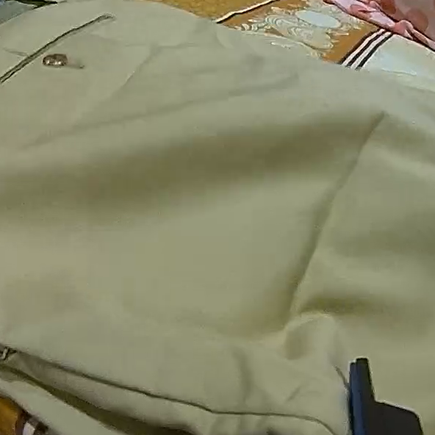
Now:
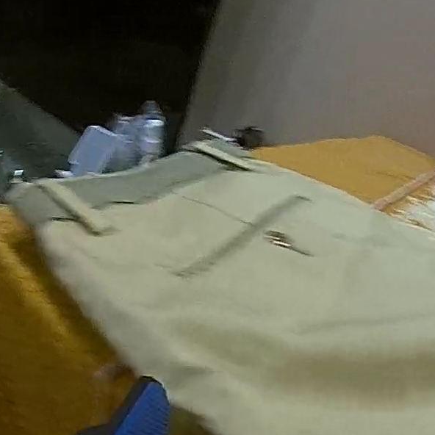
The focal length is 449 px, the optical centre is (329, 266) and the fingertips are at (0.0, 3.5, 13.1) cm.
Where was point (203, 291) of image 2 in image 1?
out of view
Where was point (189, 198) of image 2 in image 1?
out of view
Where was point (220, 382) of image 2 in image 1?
out of view
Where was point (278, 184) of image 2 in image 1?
[85, 10]
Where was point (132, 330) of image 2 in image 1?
out of view
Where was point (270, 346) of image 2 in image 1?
out of view
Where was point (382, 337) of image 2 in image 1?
[144, 139]
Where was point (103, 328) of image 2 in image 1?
out of view
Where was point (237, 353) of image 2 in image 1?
out of view
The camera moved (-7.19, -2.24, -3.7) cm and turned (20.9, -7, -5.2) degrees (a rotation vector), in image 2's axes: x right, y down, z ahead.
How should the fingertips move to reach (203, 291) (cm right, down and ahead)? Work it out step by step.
Match in image 1: out of view, so can't triangulate
Depth by eye ≈ 17.9 cm
Right of the camera = (x - centre x) · depth / focal length = (203 - 329) · 17.9 / 449 = -5.0 cm
Down from the camera = (y - centre y) · depth / focal length = (291 - 266) · 17.9 / 449 = 1.0 cm
From the fingertips = (right, down, depth) - fingertips = (-5.0, 1.0, 17.9) - (0.0, 3.5, 13.1) = (-5.0, -2.5, 4.8) cm
Between the fingers? no
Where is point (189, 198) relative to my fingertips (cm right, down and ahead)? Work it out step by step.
Match in image 1: out of view, so can't triangulate
Depth by eye ≈ 25.0 cm
Right of the camera ≈ -8.1 cm
Down from the camera ≈ -4.0 cm
From the fingertips = (right, down, depth) - fingertips = (-8.1, -4.0, 25.0) - (0.0, 3.5, 13.1) = (-8.1, -7.5, 11.9) cm
Between the fingers? no
